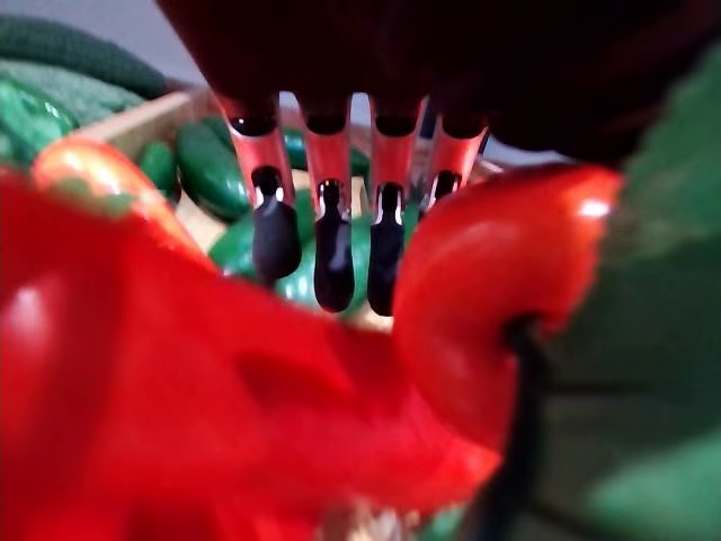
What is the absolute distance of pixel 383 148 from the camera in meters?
0.110

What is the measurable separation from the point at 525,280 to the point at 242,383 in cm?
6.7

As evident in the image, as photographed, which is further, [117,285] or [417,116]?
[417,116]

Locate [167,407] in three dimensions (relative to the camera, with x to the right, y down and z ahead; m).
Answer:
(-0.043, 0.027, 0.073)

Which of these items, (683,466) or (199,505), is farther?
(199,505)

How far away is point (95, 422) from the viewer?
2.66 inches

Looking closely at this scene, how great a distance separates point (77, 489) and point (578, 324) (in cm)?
10.0

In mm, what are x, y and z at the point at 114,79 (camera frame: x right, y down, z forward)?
(-303, -236, 407)

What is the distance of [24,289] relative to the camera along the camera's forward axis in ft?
0.209

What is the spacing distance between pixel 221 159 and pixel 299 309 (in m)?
0.260

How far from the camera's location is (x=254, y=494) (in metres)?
0.084

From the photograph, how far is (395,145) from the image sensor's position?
110 mm

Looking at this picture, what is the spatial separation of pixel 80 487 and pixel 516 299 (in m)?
0.095

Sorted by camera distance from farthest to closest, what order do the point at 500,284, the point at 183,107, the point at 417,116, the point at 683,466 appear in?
1. the point at 183,107
2. the point at 417,116
3. the point at 500,284
4. the point at 683,466

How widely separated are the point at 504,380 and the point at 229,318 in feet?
0.221

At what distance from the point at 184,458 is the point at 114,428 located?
1.5 centimetres

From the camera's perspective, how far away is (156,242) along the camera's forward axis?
0.083 meters

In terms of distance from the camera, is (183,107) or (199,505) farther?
(183,107)

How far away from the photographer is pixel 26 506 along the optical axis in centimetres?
6.3

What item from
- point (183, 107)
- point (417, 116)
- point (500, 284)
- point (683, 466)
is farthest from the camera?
point (183, 107)

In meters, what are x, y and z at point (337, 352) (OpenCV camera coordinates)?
(-0.010, 0.021, 0.097)

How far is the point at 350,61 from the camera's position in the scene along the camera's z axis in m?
0.065

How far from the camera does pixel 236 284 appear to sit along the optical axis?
0.090 m
